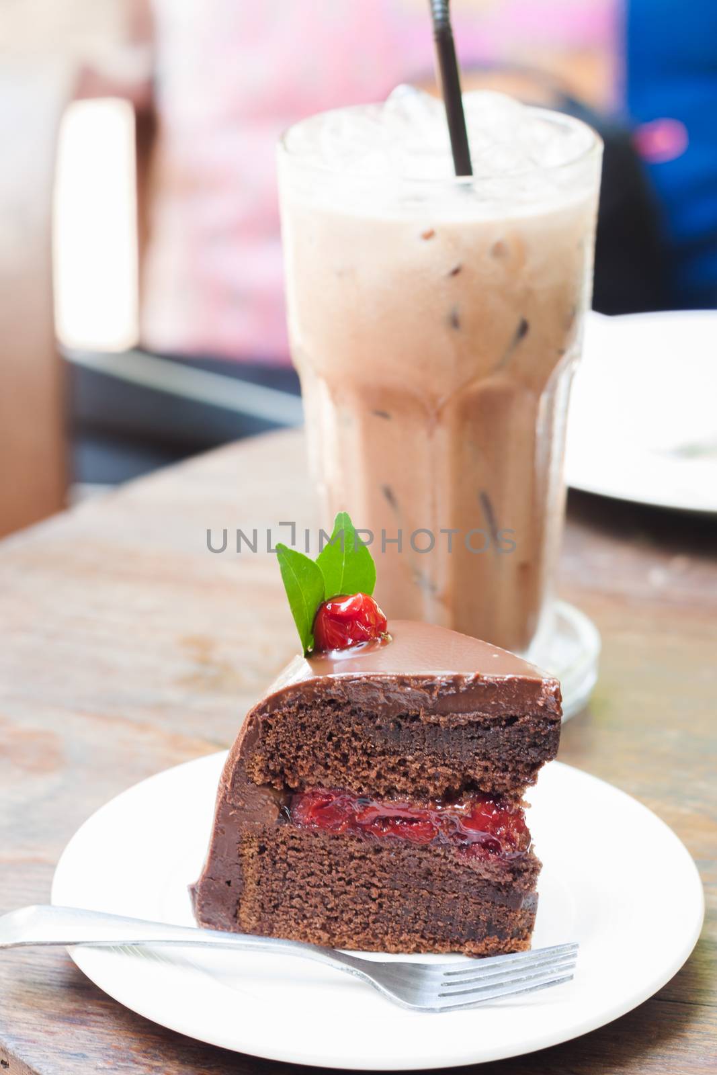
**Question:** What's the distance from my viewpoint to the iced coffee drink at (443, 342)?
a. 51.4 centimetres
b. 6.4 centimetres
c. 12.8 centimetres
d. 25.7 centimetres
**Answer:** a

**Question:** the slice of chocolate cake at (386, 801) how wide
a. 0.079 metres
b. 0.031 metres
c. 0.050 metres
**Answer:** a

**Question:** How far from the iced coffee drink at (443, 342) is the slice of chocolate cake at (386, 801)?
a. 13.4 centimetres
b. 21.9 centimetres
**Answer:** a

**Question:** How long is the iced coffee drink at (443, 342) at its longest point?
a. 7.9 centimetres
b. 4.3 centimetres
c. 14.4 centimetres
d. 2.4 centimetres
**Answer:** c

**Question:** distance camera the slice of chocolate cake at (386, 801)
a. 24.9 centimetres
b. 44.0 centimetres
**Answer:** b

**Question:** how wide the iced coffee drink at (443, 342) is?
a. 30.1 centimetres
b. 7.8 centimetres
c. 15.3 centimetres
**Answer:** b

